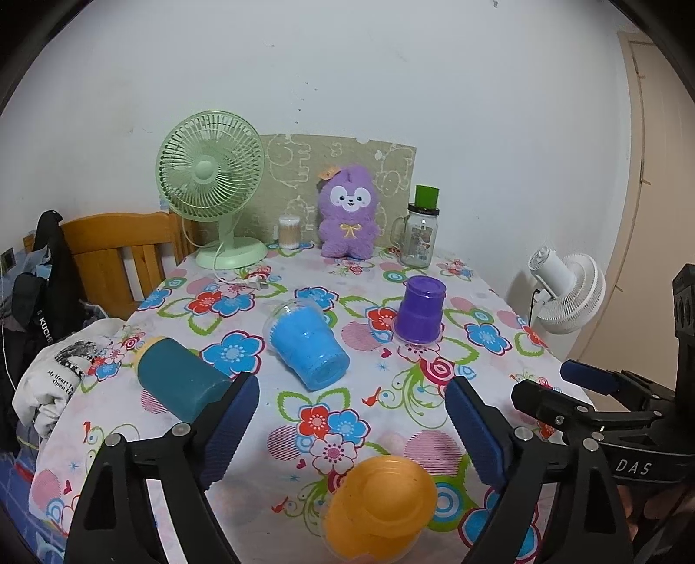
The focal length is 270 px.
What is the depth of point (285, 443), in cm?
21.4
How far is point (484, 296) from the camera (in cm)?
51.1
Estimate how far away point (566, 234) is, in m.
0.749
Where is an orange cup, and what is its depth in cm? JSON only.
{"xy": [380, 511], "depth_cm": 10.5}
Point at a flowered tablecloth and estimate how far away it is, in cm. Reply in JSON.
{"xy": [434, 377], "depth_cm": 30.2}
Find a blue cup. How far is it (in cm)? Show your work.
Pixel: (306, 347)
Opposite edges: (282, 360), (330, 328)
Apparent size = sqrt((330 - 282)^2 + (360 - 328)^2) = 58 px
Physical size: about 6.1 cm
Depth = focal length * physical size / apparent size = 270 * 6.1 / 58 = 28.4 cm
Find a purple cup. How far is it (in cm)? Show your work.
Pixel: (420, 310)
Opposite edges: (412, 343), (431, 277)
Apparent size = sqrt((431 - 412)^2 + (343 - 277)^2) = 69 px
Physical size: about 9.4 cm
Depth = focal length * physical size / apparent size = 270 * 9.4 / 69 = 36.8 cm
